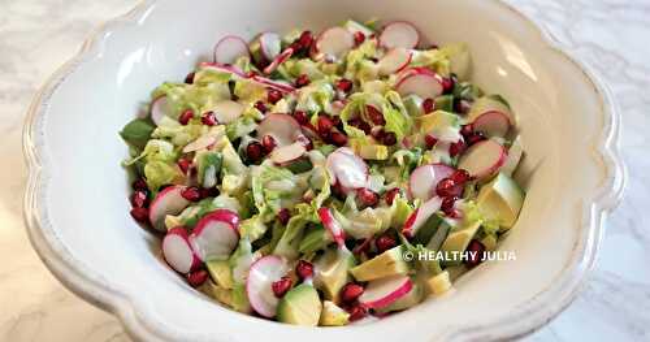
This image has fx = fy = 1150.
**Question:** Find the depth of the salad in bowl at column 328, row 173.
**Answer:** 61.2 centimeters

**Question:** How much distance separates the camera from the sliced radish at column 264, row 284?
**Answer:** 57.2 centimeters

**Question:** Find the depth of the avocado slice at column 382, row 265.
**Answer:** 57.5 centimeters

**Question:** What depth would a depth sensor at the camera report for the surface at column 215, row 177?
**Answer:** 62.8 centimeters

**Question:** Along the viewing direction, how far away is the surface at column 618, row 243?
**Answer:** 66.3 centimeters

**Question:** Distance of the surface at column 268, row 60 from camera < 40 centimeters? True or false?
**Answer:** False

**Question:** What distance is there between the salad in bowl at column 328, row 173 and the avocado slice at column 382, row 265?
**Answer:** 6.5 centimeters

